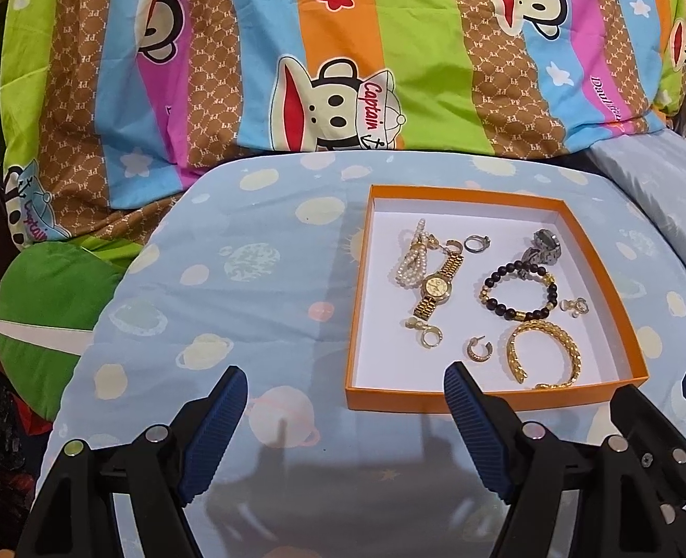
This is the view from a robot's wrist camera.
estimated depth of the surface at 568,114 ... 0.405 m.
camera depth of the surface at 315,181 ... 0.372 m.
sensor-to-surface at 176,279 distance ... 0.274 m.
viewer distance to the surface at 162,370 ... 0.208 m.
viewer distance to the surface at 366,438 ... 0.171 m.
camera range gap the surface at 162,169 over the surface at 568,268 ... 0.260 m.
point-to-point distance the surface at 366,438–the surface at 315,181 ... 0.294 m.
